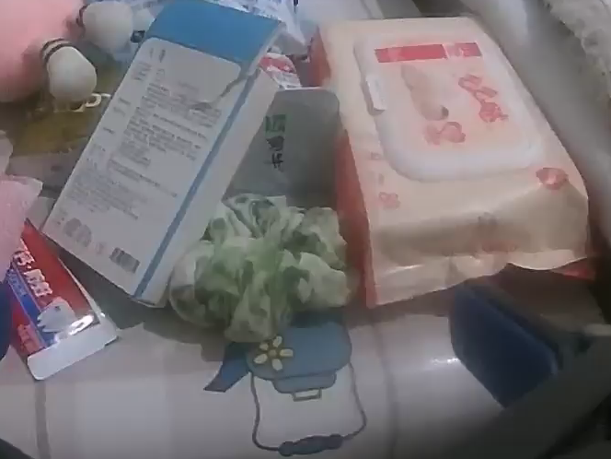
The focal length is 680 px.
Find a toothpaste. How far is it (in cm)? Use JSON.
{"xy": [63, 328], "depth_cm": 28.2}
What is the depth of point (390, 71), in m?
0.355
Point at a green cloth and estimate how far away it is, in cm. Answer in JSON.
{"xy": [267, 258], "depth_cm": 27.3}
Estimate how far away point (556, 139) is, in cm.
31.2
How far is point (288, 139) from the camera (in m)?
0.347
